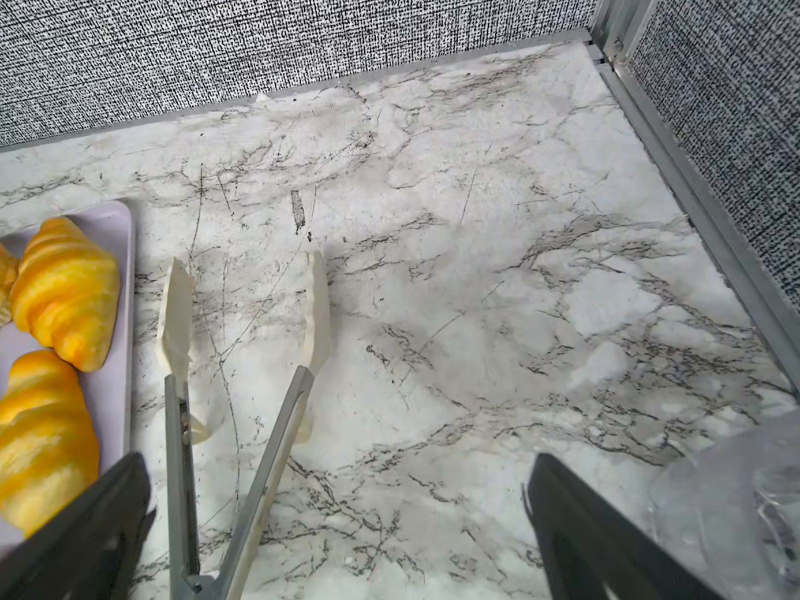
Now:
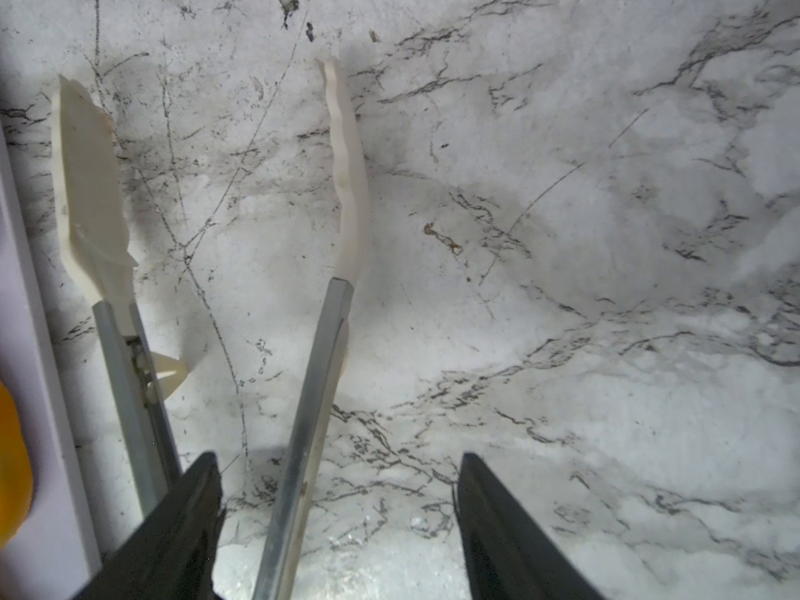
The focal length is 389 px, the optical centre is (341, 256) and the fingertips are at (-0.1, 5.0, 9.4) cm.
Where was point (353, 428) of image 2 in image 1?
[310, 483]
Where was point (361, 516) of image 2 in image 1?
[309, 553]
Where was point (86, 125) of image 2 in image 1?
[181, 282]
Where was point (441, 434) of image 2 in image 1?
[370, 491]
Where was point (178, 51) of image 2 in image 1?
[236, 246]
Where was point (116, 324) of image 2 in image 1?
[176, 391]
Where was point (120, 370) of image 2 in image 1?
[172, 414]
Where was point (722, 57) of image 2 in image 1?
[547, 252]
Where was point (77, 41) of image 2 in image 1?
[183, 240]
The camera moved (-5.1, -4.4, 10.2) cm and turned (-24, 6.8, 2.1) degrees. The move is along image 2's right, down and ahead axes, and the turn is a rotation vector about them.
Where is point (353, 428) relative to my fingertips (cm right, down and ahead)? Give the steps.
Match in image 1: (310, 483)
Lens distortion: small
With the camera's turn undone = (310, 483) rotated by (24, -6.8, -2.1) degrees = (274, 302)
Disparity in y = 302 - 428 = -126 px
Pixels from centre = 302 - 256 = 46 px
Depth = (focal length * move down - pixels from centre * move ahead) / disparity = (389 * (-4.4) - 46 * 10.2) / (-126) = (-1711.6 - 469.2) / (-126) = -2180.8 / (-126) = 17.3 cm
Right of the camera ≈ 0.5 cm
Down from the camera ≈ 7.2 cm
From the fingertips = (right, down, depth) - fingertips = (0.5, 7.2, 17.3) - (-0.1, 5.0, 9.4) = (0.6, 2.2, 7.9) cm
Between the fingers? no
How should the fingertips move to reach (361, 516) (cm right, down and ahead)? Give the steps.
Match in image 1: (309, 553)
Lens distortion: small
With the camera's turn undone = (309, 553) rotated by (24, -6.8, -2.1) degrees = (278, 352)
Disparity in y = 352 - 516 = -164 px
Pixels from centre = 352 - 256 = 96 px
Depth = (focal length * move down - pixels from centre * move ahead) / disparity = (389 * (-4.4) - 96 * 10.2) / (-164) = (-1711.6 - 979.2) / (-164) = -2690.8 / (-164) = 16.4 cm
Right of the camera ≈ 0.8 cm
Down from the camera ≈ 10.3 cm
From the fingertips = (right, down, depth) - fingertips = (0.8, 10.3, 16.4) - (-0.1, 5.0, 9.4) = (0.9, 5.3, 7.0) cm
Between the fingers? no
